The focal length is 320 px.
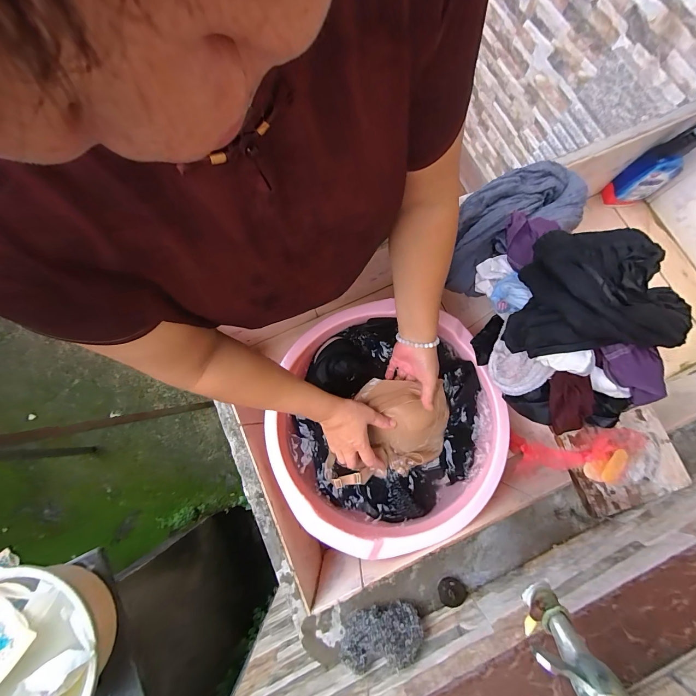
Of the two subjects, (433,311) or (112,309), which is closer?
(112,309)

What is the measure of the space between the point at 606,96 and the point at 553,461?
903mm

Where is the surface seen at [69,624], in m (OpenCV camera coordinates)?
(-0.513, 0.509, 0.580)

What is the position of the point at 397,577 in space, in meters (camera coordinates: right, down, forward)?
(0.074, 0.344, 0.473)

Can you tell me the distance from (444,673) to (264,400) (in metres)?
0.383

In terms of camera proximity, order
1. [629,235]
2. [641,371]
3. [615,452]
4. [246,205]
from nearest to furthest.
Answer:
1. [246,205]
2. [629,235]
3. [641,371]
4. [615,452]

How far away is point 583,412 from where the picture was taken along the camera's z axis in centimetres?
47.0

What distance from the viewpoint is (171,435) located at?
131.9 cm

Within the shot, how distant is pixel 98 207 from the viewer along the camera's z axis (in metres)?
0.184

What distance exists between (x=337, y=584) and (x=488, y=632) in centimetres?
21.6

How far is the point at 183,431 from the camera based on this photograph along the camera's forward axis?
131.7cm

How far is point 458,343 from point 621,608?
0.371m

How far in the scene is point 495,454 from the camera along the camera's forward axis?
52.6cm

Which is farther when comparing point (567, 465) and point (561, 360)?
point (567, 465)

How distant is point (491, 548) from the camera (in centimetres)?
47.9

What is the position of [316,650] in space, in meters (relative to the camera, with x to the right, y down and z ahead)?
(-0.045, 0.437, 0.456)

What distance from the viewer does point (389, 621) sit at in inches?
17.20

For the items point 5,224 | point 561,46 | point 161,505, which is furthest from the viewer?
point 161,505

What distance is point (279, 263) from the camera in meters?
0.287

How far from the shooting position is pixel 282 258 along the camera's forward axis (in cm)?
28.4

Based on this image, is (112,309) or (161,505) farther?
(161,505)

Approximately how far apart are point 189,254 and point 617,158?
87.8cm

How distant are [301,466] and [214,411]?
0.913m
